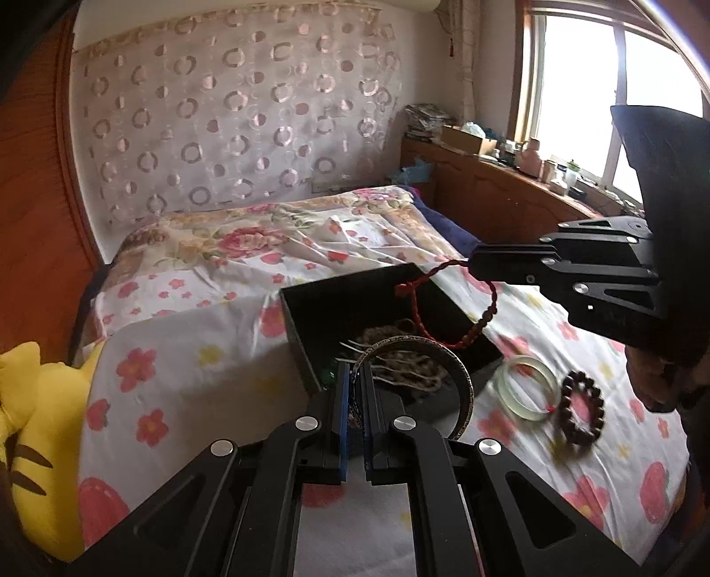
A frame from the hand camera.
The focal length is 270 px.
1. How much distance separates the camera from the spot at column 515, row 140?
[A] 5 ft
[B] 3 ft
A
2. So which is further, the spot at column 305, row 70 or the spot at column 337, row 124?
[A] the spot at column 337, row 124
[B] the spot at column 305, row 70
A
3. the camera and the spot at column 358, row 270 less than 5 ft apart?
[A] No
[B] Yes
B
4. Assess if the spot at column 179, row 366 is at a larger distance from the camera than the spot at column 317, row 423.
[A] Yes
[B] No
A
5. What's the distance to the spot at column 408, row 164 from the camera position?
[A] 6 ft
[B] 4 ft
A
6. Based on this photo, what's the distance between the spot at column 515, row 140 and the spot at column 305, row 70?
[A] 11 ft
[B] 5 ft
B
